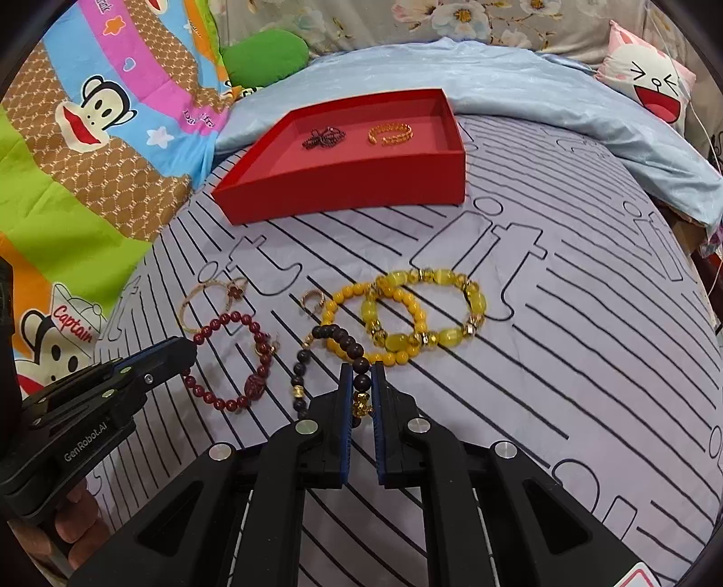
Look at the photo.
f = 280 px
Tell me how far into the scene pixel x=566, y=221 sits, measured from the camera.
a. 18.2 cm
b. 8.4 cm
a

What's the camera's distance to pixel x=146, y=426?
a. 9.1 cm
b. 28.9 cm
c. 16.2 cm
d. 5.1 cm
c

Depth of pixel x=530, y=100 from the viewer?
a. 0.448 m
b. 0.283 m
b

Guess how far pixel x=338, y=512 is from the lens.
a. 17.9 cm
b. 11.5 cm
b

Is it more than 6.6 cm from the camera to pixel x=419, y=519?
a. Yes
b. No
a

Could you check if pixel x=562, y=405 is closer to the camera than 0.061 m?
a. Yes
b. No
b

